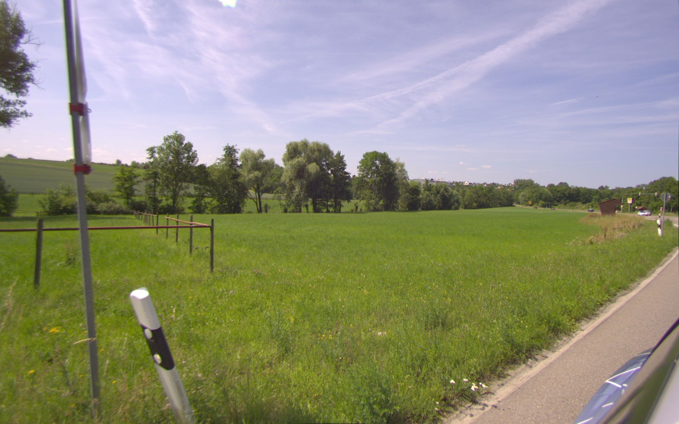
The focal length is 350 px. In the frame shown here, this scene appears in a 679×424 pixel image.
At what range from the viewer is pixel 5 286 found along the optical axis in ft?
19.0

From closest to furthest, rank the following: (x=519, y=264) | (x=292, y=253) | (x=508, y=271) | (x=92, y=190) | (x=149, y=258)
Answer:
(x=508, y=271) → (x=519, y=264) → (x=149, y=258) → (x=292, y=253) → (x=92, y=190)

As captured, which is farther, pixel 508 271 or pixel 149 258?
pixel 149 258

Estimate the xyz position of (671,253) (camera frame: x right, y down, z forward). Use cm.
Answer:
(1137, 148, 1185)

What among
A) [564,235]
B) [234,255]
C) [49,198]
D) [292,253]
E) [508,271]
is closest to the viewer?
[508,271]

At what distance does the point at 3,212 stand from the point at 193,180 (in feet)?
102

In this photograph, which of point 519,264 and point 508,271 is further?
point 519,264

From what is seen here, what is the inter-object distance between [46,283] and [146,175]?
236 ft

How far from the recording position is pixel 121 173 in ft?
222

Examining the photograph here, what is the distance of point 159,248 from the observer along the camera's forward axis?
11.4 metres

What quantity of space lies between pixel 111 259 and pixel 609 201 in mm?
65130

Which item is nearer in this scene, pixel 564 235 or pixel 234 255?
pixel 234 255

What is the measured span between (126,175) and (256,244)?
63.4 meters

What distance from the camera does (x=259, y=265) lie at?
30.4ft

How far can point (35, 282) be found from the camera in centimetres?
639

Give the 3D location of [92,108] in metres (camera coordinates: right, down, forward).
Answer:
(-1.57, -0.62, 2.27)

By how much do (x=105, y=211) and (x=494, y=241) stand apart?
225 ft

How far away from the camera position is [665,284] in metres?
7.09

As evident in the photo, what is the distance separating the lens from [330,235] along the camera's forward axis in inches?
727

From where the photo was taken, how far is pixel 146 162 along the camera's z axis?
7120 centimetres

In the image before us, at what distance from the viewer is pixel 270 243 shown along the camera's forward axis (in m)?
14.4

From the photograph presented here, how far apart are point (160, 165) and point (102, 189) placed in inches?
465

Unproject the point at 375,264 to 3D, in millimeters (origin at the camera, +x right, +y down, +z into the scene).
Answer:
(1032, 1416, 9073)
